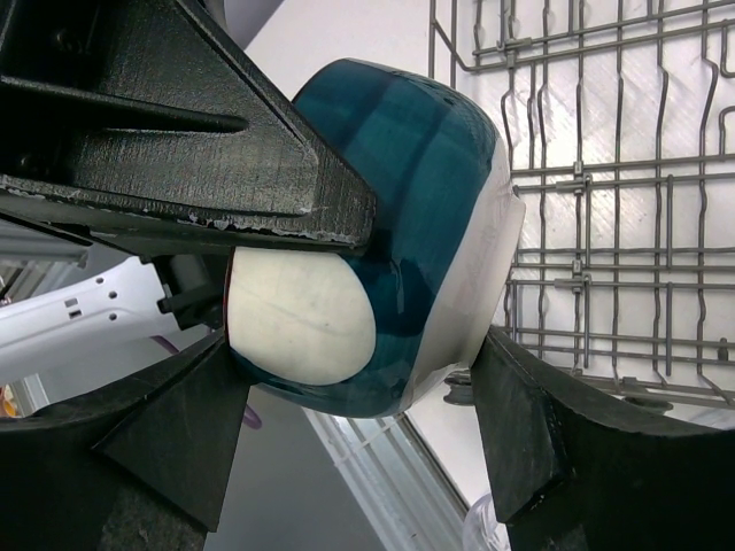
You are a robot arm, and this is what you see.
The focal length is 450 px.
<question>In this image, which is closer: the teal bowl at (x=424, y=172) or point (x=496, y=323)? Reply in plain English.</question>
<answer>Between the teal bowl at (x=424, y=172) and point (x=496, y=323), the one that comes first in depth is the teal bowl at (x=424, y=172).</answer>
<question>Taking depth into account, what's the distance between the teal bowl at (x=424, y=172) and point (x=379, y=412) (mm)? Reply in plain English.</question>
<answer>The 3D distance between the teal bowl at (x=424, y=172) and point (x=379, y=412) comes to 63 mm.</answer>
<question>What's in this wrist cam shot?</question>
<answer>Black gripper fingers are holding a glossy teal and off-white ceramic-looking piece, with a grey wire rack on a white surface beside it.</answer>
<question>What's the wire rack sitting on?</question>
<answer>a white surface</answer>
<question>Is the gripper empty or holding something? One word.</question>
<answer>Holding</answer>
